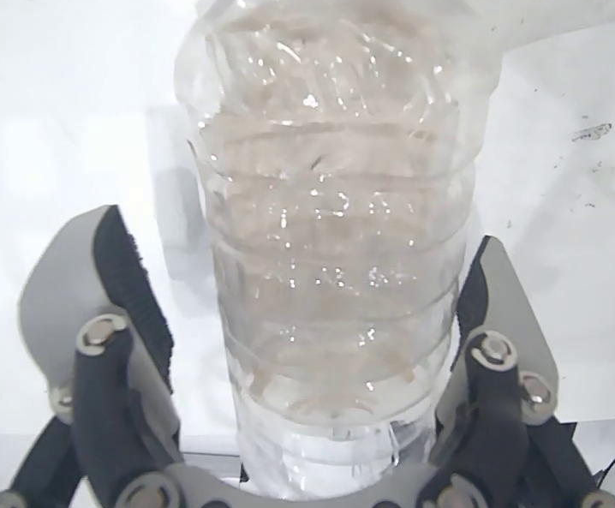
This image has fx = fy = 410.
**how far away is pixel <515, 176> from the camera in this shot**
13.7 cm

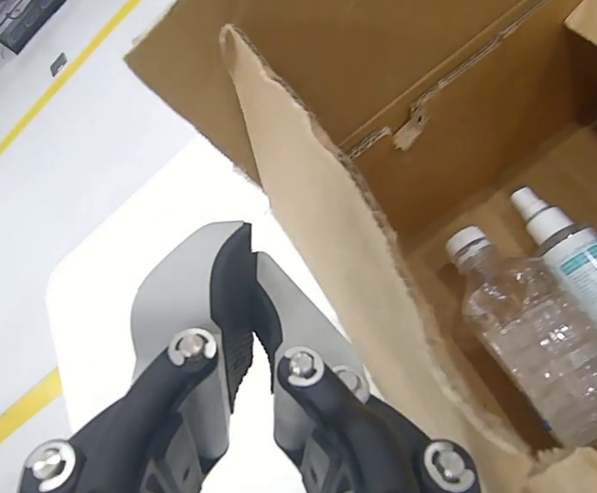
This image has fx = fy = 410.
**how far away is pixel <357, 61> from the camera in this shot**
20.2 cm

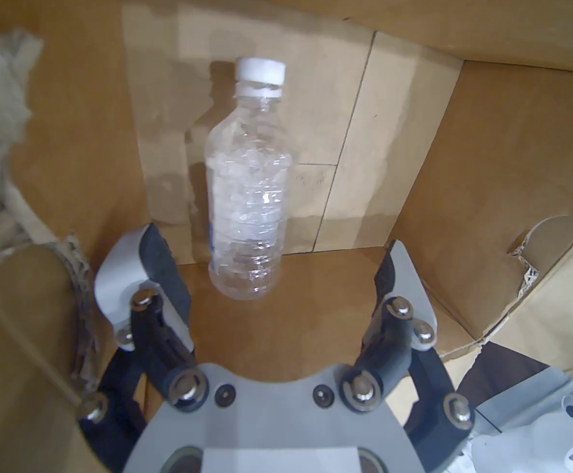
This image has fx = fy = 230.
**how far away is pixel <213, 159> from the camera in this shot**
15.0 cm

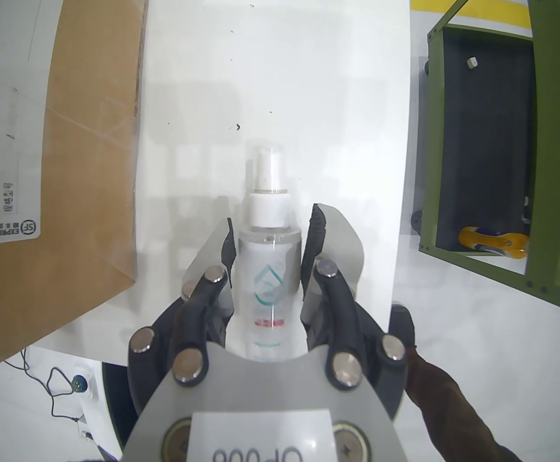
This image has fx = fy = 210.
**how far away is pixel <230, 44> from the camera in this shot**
15.2 cm

